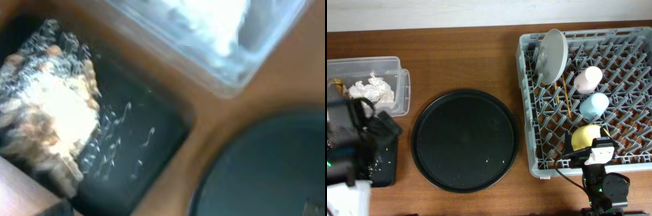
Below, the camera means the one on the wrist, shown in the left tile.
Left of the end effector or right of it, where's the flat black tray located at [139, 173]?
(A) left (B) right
(A) left
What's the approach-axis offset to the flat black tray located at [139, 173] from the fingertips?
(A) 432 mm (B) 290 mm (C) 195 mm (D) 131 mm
(C) 195 mm
